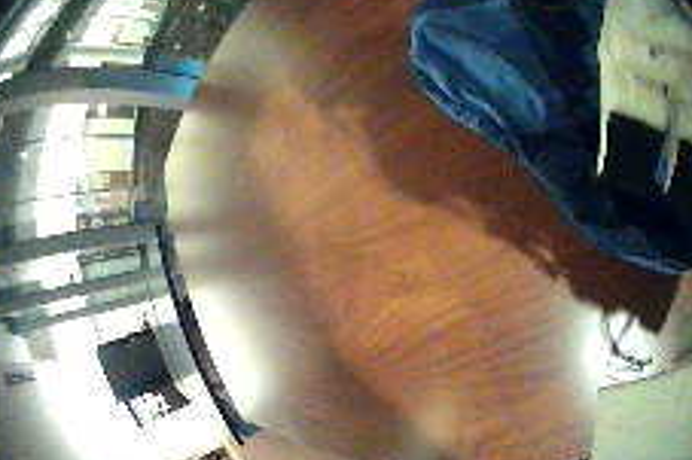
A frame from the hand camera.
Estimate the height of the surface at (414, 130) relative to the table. 0 cm
